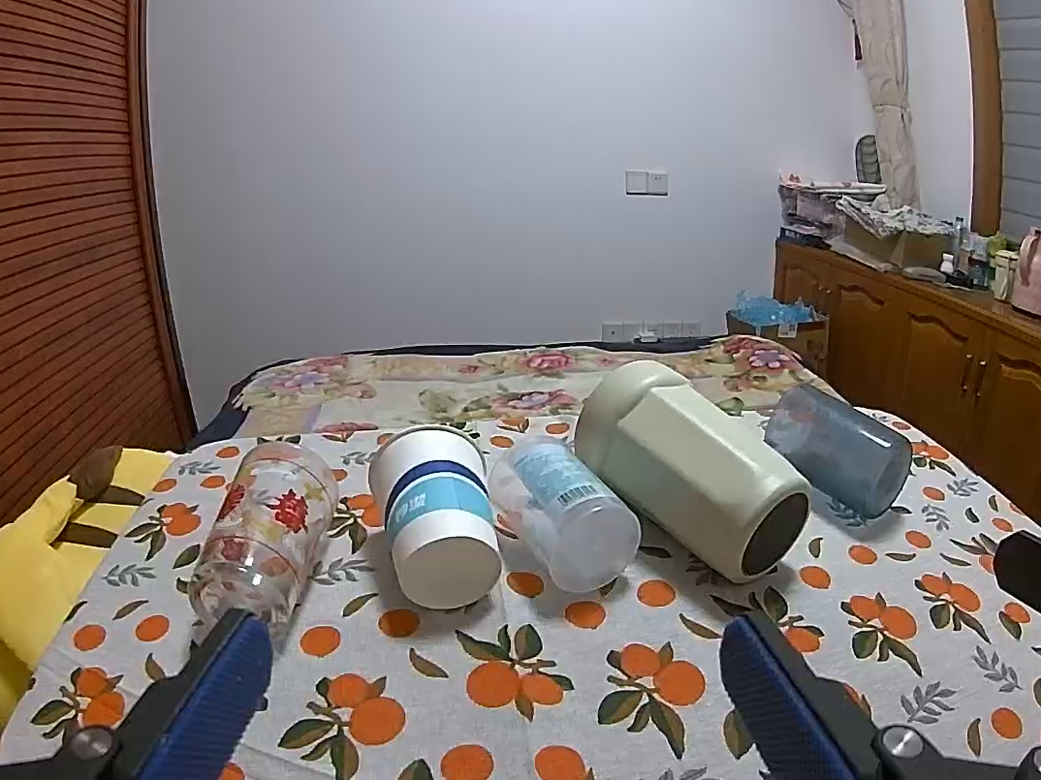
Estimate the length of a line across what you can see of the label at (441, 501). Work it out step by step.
Real size ~ 5.0 cm
Opposite edges: (389, 513), (484, 493)
Size in pixels = sqrt((484 - 389)**2 + (513 - 493)**2) = 97 px
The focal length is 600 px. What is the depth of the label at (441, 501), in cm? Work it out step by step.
Depth = focal length * real size / size in pixels = 600 * 5.0 / 97 = 30.9 cm
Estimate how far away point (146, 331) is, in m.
1.082
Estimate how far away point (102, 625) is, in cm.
27.0
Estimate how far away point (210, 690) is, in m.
0.083
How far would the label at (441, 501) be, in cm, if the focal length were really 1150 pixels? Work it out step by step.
Depth = focal length * real size / size in pixels = 1150 * 5.0 / 97 = 59.3 cm
